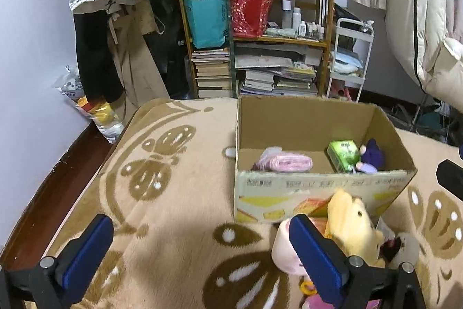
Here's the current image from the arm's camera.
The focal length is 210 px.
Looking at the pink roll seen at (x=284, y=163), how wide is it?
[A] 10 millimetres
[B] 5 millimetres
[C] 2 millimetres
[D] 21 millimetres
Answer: [D]
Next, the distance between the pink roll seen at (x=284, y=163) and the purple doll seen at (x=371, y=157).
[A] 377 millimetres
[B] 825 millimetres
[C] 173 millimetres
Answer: [C]
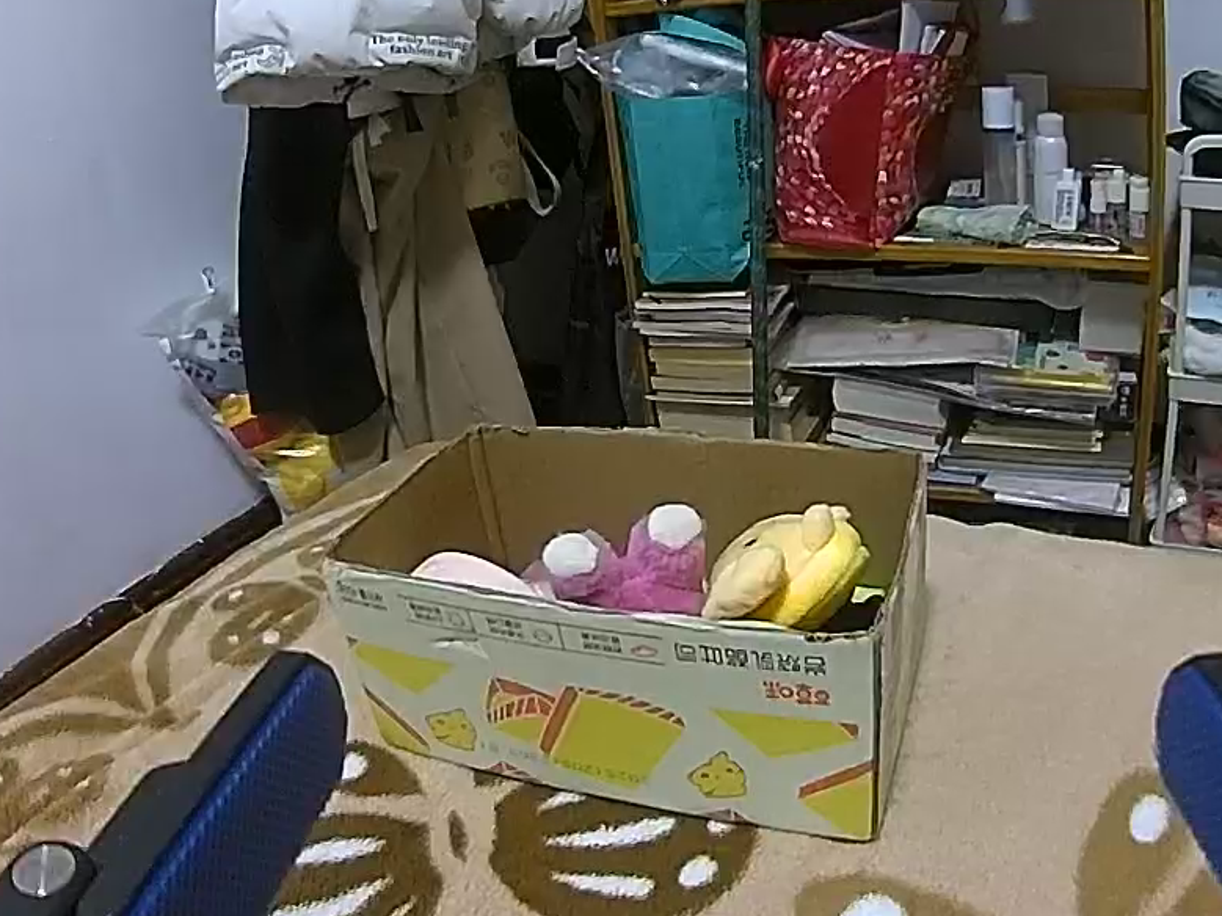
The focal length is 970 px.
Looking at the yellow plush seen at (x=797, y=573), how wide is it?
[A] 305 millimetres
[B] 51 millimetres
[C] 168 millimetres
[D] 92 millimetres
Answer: [B]
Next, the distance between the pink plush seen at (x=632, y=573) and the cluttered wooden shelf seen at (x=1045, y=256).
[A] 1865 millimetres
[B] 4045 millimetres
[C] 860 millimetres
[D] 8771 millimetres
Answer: [C]
